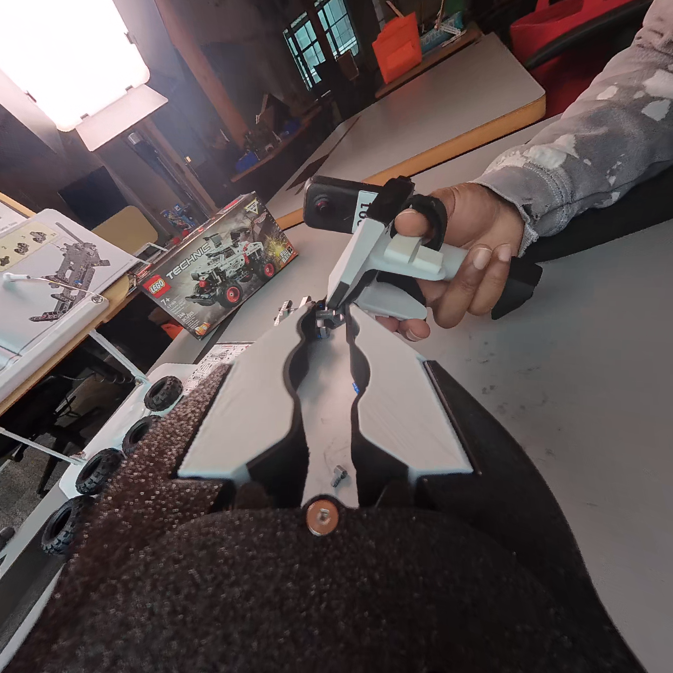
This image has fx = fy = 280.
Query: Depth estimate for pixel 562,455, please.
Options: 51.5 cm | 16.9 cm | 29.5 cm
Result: 16.9 cm
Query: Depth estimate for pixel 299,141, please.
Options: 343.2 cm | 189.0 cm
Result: 343.2 cm
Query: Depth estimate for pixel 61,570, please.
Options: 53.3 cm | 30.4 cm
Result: 30.4 cm
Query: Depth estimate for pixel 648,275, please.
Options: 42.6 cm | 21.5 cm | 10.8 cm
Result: 21.5 cm
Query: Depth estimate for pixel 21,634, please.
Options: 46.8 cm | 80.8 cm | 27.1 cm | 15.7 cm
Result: 27.1 cm
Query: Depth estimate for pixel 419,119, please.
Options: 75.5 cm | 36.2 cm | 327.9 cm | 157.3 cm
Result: 75.5 cm
